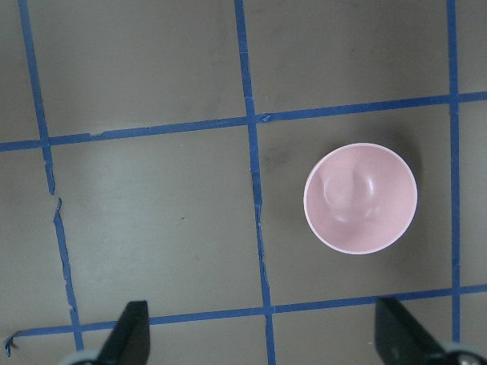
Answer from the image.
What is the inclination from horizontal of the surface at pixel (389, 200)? 63°
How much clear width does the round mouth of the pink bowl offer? 11.2 centimetres
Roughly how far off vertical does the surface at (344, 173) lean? 83°
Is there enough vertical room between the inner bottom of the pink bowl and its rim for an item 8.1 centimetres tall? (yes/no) no
